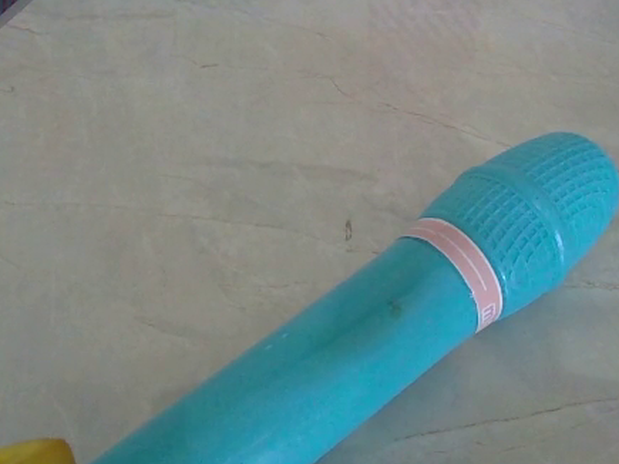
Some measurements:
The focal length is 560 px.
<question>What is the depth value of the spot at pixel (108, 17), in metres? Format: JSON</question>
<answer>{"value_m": 0.338}</answer>
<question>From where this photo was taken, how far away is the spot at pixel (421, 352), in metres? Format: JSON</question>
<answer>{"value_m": 0.140}</answer>
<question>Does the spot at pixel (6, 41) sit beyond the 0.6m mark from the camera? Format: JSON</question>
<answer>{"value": false}</answer>
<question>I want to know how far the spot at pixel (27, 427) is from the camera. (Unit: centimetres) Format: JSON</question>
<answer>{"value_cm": 16.5}</answer>
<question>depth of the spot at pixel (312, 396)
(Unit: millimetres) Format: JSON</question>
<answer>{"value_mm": 129}</answer>
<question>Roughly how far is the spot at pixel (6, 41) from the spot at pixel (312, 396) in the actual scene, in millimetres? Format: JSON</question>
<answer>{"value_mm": 296}</answer>
